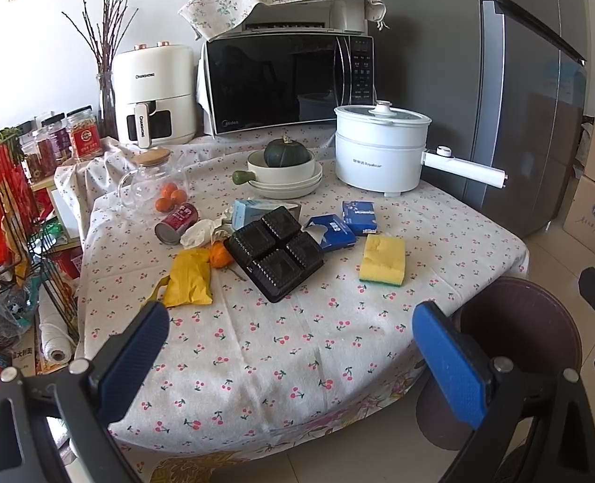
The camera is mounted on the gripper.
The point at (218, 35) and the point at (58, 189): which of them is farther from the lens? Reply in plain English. It's the point at (58, 189).
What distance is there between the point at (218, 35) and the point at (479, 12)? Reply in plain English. Roughly 63.2 cm.
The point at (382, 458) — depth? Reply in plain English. 42.9 cm from the camera.
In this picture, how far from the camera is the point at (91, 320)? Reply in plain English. Roughly 33.2 cm from the viewpoint.
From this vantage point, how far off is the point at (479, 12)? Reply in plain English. 42.3 cm, roughly.
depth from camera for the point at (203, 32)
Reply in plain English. Maybe 47.1 cm.
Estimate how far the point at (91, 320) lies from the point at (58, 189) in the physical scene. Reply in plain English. Around 51.9 cm, point to point.
